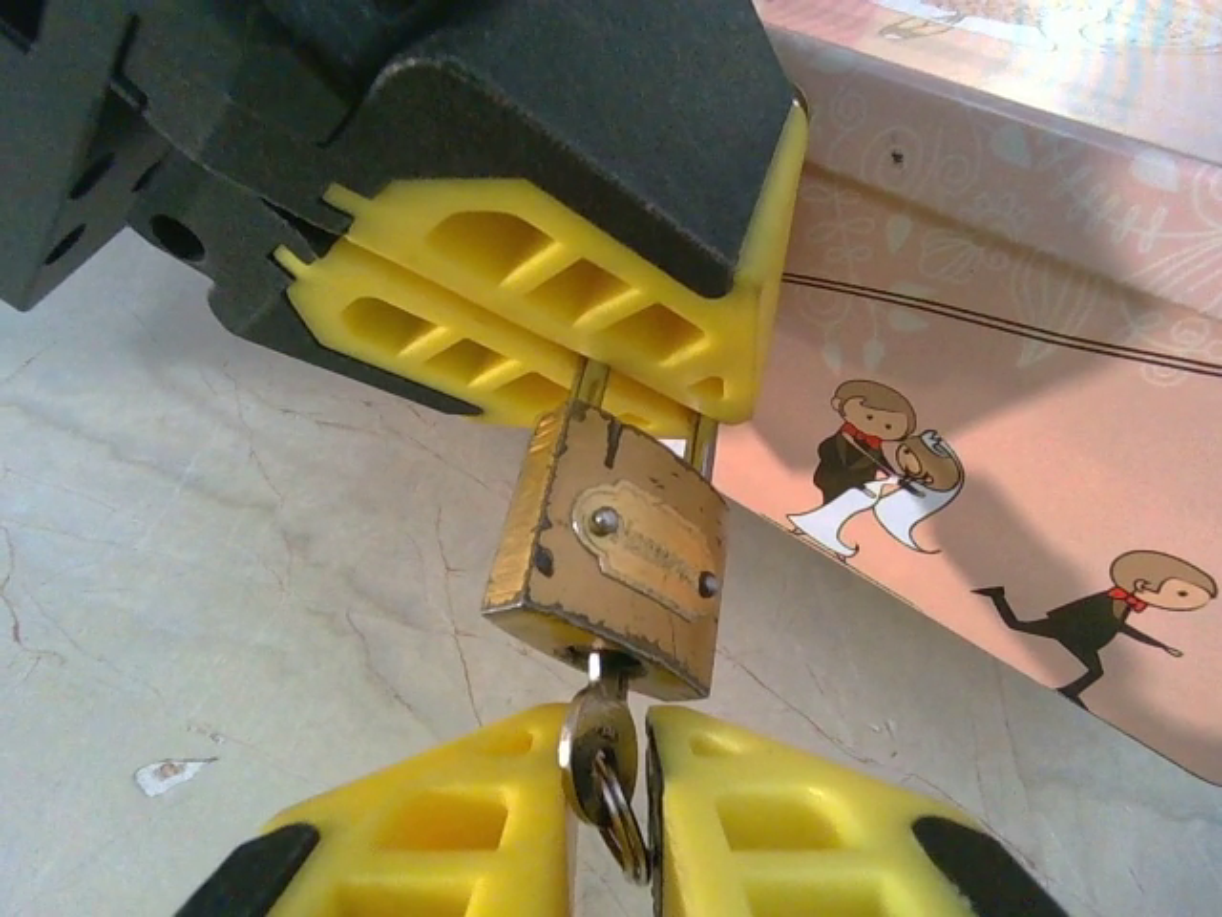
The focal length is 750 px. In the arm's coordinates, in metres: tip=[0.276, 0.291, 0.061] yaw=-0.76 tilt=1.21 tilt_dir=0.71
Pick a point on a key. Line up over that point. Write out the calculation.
Key: at (596, 734)
Spot straight below the gripper: (614, 744)
Offset right in the image ≈ -0.006 m
Offset up in the image ≈ -0.006 m
Image right, in the arm's axes = (cos(yaw), sin(yaw)) = (cos(-0.76), sin(-0.76)) = (0.725, -0.689)
Image up, in the arm's axes = (-sin(yaw), cos(yaw)) = (0.689, 0.725)
Move = offset right · image right + offset up · image up = -0.006 · (0.725, -0.689) + (-0.006) · (0.689, 0.725) = (-0.008, 0.000) m
Goal = tip + move = (0.276, 0.291) + (-0.008, 0.000) = (0.268, 0.291) m
Distance to move = √((-0.008)² + 0.000²) = 0.008 m
Already lined up (within 0.02 m)? 0.008 < 0.02, so yes
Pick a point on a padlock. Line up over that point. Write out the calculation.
Padlock: at (608, 554)
Spot straight below the gripper: (614, 744)
Offset right in the image ≈ -0.007 m
Offset up in the image ≈ 0.011 m
Image right, in the arm's axes = (cos(yaw), sin(yaw)) = (cos(-0.76), sin(-0.76)) = (0.725, -0.689)
Image up, in the arm's axes = (-sin(yaw), cos(yaw)) = (0.689, 0.725)
Move = offset right · image right + offset up · image up = -0.007 · (0.725, -0.689) + 0.011 · (0.689, 0.725) = (0.003, 0.013) m
Goal = tip + move = (0.276, 0.291) + (0.003, 0.013) = (0.279, 0.304) m
Distance to move = √(0.003² + 0.013²) = 0.013 m
Already lined up (within 0.02 m)? 0.013 < 0.02, so yes
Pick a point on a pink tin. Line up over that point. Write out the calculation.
Pink tin: at (1070, 365)
Spot straight below the gripper: (614, 744)
Offset right in the image ≈ 0.058 m
Offset up in the image ≈ 0.044 m
Image right, in the arm's axes = (cos(yaw), sin(yaw)) = (cos(-0.76), sin(-0.76)) = (0.725, -0.689)
Image up, in the arm's axes = (-sin(yaw), cos(yaw)) = (0.689, 0.725)
Move = offset right · image right + offset up · image up = 0.058 · (0.725, -0.689) + 0.044 · (0.689, 0.725) = (0.072, -0.008) m
Goal = tip + move = (0.276, 0.291) + (0.072, -0.008) = (0.348, 0.283) m
Distance to move = √(0.072² + (-0.008)²) = 0.072 m
Already lined up (within 0.02 m)? 0.072 ≥ 0.02, so no
